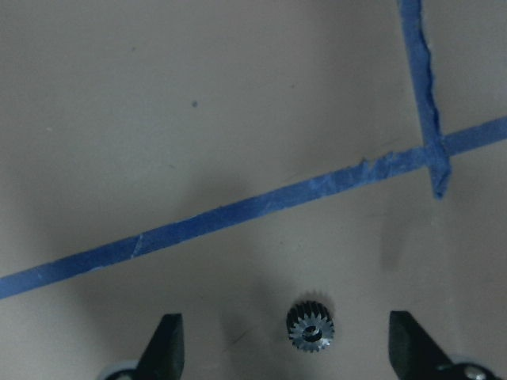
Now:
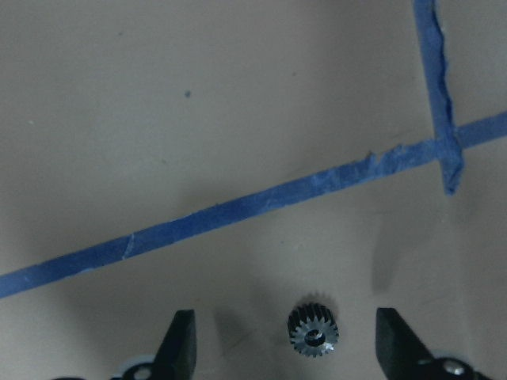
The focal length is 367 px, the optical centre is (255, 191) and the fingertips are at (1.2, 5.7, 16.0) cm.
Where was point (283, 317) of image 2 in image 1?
[282, 314]
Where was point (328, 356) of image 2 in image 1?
[324, 351]
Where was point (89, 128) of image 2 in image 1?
[102, 135]
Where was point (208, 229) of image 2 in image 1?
[212, 229]
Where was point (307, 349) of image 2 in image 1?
[305, 344]
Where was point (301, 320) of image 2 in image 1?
[299, 317]
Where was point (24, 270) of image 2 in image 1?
[37, 268]
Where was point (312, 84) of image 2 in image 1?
[309, 95]
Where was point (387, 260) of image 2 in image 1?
[381, 260]
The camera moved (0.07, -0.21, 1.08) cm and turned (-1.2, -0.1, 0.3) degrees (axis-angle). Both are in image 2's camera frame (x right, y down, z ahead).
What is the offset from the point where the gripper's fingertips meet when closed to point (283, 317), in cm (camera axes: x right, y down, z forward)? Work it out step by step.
Match in image 1: (282, 314)
Lens distortion: small
With the camera's turn undone = (282, 314) rotated by (1.2, 0.1, -0.3) degrees = (283, 305)
Shift in y = 305 - 317 = -12 px
Pixels from centre = 305 - 191 = 114 px
Depth = (focal length * move down - pixels from centre * move ahead) / shift = (367 * (-0.21) - 114 * 1.08) / (-12) = (-77.07 - 123.12) / (-12) = -200.19 / (-12) = 16.7 cm
Right of the camera = (x - centre x) * depth / focal length = (283 - 255) * 16.7 / 367 = 1.3 cm
Down from the camera = (y - centre y) * depth / focal length = (317 - 191) * 16.7 / 367 = 5.7 cm
Offset = (right, down, depth) - fingertips = (1.3, 5.7, 16.7) - (1.2, 5.7, 16.0) = (0.1, 0.0, 0.7) cm
Would the fingertips close on that exact spot? maybe
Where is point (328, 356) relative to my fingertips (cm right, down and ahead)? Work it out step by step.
Match in image 1: (324, 351)
Lens distortion: small
With the camera's turn undone = (324, 351) rotated by (1.2, 0.1, -0.3) degrees = (325, 342)
Shift in y = 342 - 356 = -14 px
Pixels from centre = 342 - 191 = 151 px
Depth = (focal length * move down - pixels from centre * move ahead) / shift = (367 * (-0.21) - 151 * 1.08) / (-14) = (-77.07 - 163.08) / (-14) = -240.15 / (-14) = 17.2 cm
Right of the camera = (x - centre x) * depth / focal length = (328 - 255) * 17.2 / 367 = 3.4 cm
Down from the camera = (y - centre y) * depth / focal length = (356 - 191) * 17.2 / 367 = 7.7 cm
Offset = (right, down, depth) - fingertips = (3.4, 7.7, 17.2) - (1.2, 5.7, 16.0) = (2.2, 2.0, 1.2) cm
Would the fingertips close on that exact spot? no
